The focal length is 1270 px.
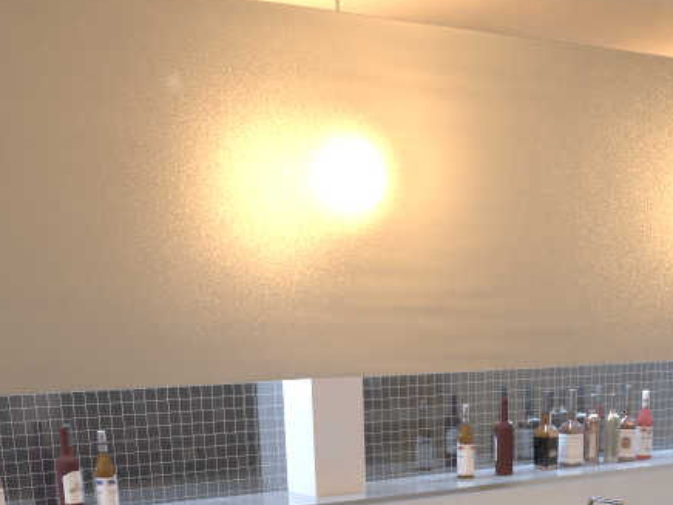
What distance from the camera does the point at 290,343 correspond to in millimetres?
1664

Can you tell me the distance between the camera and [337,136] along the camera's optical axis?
171cm

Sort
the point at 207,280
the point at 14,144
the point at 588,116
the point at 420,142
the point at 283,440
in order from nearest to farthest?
the point at 14,144
the point at 207,280
the point at 420,142
the point at 588,116
the point at 283,440

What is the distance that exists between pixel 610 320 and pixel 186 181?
2.25ft

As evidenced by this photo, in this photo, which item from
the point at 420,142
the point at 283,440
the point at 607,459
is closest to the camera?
the point at 420,142

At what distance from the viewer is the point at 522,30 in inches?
86.1

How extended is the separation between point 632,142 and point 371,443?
1.30m

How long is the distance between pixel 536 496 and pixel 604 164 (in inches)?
52.3

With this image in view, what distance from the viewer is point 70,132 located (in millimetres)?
1532

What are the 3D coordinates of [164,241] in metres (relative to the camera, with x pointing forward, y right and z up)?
(1.59, -0.20, 0.01)

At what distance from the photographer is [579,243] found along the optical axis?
6.29 ft

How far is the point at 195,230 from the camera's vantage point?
161 centimetres

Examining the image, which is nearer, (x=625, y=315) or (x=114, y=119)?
(x=114, y=119)

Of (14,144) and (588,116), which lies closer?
(14,144)

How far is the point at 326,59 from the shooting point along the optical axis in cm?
171

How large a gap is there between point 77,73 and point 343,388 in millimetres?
1460

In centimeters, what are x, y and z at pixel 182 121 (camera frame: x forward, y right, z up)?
(160, -17, 13)

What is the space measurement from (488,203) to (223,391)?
1.20 meters

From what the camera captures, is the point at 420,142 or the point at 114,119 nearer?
the point at 114,119

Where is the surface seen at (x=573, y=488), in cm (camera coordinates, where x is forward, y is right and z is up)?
(314, 58, -55)

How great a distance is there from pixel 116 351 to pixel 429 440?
1729 mm

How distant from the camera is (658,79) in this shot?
6.56ft

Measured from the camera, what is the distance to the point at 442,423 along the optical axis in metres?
3.20
